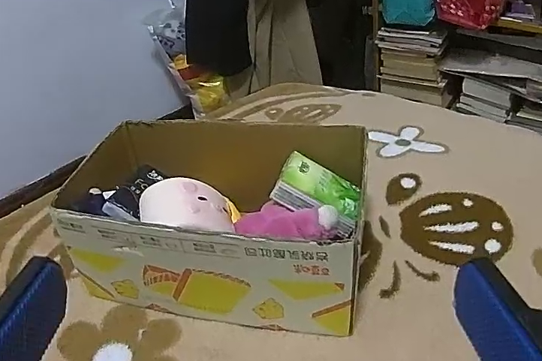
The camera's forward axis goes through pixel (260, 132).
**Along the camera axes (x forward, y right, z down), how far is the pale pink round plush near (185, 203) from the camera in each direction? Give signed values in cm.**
34.1, -5.7, 5.7

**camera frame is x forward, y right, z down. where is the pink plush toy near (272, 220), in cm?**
36.7, 0.9, 7.5

